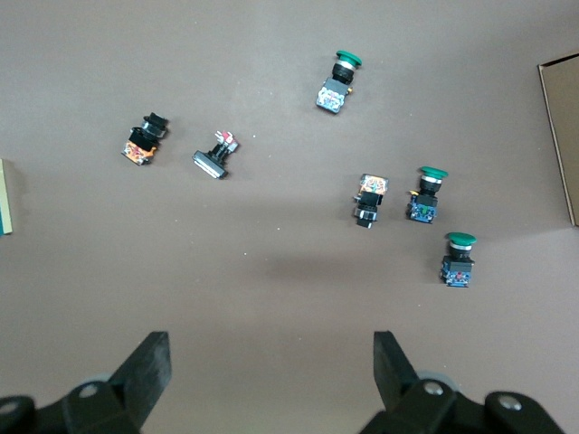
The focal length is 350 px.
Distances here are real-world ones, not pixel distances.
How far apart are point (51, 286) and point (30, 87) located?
1.060 ft

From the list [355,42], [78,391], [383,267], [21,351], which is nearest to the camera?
[78,391]

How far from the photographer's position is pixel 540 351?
0.566m

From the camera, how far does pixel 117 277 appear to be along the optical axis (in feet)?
1.911

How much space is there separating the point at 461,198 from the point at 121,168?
0.525 metres

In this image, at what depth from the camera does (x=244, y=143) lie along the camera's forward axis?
1.730ft

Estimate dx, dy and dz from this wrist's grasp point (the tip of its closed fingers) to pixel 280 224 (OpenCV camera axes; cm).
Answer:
(-0.6, -5.0, 38.5)

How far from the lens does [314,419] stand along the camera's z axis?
615 mm

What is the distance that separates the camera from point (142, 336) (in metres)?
0.602

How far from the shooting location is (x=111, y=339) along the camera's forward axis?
0.607 meters

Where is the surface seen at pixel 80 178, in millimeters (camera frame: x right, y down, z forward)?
(-335, -63, 552)

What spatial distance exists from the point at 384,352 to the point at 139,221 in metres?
0.516

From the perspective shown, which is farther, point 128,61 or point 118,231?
point 118,231

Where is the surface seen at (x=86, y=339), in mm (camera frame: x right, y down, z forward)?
(-361, 213, 609)

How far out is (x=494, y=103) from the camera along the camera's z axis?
0.497 m

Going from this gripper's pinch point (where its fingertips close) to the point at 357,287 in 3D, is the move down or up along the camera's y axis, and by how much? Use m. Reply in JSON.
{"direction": "down", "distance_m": 0.052}

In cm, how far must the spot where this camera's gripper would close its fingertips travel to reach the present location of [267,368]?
48.0

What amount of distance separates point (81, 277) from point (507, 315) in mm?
704

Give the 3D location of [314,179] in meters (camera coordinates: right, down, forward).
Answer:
(0.034, -0.059, 0.532)

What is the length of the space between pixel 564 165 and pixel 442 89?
0.208 meters

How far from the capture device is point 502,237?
21.00 inches

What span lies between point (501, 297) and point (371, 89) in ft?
1.260

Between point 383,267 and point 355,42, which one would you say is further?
point 383,267

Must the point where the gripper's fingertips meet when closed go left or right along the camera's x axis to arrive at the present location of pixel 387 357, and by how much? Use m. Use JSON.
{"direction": "right", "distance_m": 0.045}

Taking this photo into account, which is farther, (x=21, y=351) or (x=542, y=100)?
(x=21, y=351)

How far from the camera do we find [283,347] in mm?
591

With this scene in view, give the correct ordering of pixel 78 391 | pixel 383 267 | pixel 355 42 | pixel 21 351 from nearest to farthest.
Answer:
pixel 78 391, pixel 355 42, pixel 383 267, pixel 21 351
